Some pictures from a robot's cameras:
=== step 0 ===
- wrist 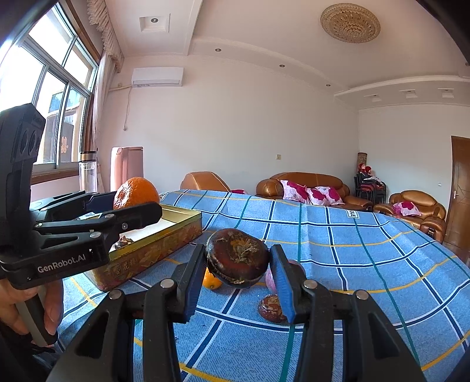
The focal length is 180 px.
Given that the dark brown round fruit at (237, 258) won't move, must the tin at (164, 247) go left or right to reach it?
Right.

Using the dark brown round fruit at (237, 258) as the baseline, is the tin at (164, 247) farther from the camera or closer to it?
Farther.

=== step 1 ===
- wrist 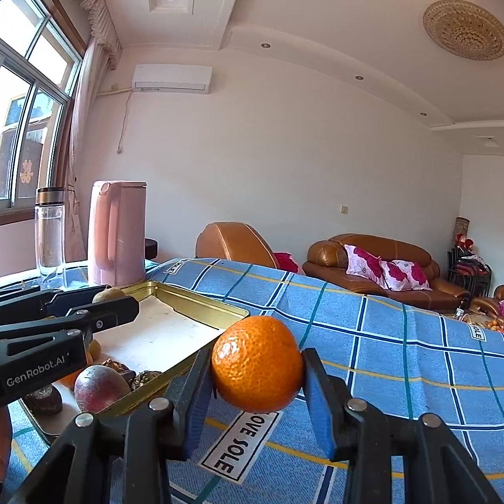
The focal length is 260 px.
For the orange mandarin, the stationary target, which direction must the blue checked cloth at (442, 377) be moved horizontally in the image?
Left.

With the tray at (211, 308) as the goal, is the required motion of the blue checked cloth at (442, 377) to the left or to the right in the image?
Left.

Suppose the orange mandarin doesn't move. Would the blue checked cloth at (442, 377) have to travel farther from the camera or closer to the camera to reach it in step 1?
Closer.

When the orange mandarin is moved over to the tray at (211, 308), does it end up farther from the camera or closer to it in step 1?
Farther.

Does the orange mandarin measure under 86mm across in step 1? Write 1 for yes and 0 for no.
1

